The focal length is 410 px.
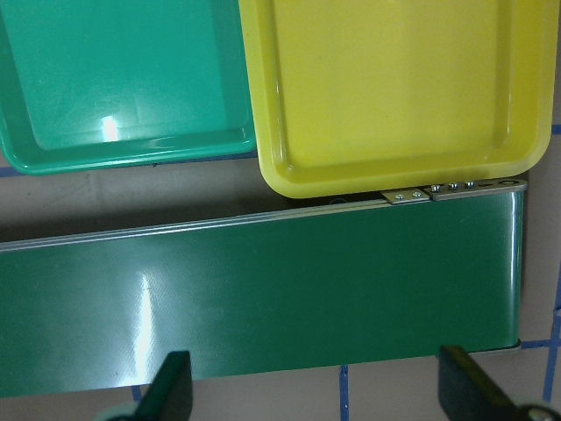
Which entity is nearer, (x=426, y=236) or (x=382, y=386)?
(x=426, y=236)

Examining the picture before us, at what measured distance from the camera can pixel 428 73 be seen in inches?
14.79

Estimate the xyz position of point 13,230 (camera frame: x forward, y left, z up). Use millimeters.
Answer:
(422, 284, -23)

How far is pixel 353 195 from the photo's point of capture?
400 millimetres

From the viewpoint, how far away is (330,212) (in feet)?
1.136

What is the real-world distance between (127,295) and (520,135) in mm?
390

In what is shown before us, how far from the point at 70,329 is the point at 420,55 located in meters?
0.409

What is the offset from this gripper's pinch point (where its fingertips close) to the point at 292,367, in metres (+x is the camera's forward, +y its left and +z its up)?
(0.225, 0.004, -0.091)

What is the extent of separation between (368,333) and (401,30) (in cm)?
27.8

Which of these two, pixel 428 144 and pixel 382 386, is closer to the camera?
pixel 428 144

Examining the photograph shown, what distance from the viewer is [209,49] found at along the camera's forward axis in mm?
372

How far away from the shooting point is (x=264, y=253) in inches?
13.94

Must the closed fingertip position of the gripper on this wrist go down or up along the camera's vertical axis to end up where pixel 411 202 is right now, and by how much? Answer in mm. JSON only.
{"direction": "up", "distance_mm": 65}

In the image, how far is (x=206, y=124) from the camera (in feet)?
1.281

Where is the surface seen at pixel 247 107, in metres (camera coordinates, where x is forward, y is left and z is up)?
(0.386, 0.036, 0.096)

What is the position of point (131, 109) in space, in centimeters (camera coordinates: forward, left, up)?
(38.6, 14.7, 9.4)

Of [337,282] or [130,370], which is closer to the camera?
[337,282]

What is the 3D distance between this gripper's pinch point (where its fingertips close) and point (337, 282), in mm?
205

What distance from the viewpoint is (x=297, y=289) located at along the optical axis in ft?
1.192

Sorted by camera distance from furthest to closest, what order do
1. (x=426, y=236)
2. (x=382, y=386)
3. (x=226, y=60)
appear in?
(x=382, y=386) → (x=226, y=60) → (x=426, y=236)

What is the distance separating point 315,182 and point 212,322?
0.160 metres

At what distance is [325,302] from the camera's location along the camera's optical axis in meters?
0.366

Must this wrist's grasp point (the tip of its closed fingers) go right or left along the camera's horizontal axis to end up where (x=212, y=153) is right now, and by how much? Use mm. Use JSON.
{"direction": "left", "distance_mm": 79}

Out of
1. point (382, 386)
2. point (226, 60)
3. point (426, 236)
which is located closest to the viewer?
point (426, 236)

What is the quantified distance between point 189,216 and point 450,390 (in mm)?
326

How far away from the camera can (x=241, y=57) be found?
37.4 cm

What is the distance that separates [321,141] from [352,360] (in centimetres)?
21.0
